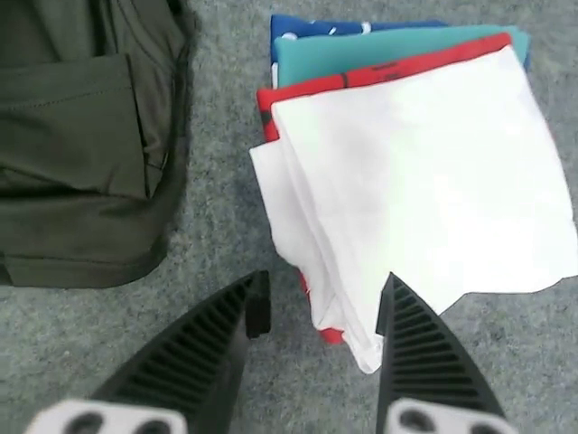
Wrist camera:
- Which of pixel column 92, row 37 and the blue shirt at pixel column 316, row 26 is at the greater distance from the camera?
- The blue shirt at pixel column 316, row 26
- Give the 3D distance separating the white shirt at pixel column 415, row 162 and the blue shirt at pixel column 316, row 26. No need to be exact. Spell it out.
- Four inches
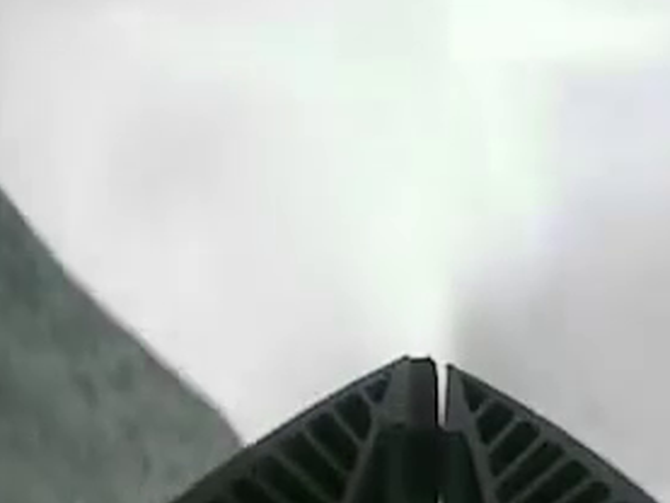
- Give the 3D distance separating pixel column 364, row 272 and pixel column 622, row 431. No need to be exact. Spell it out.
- Two inches
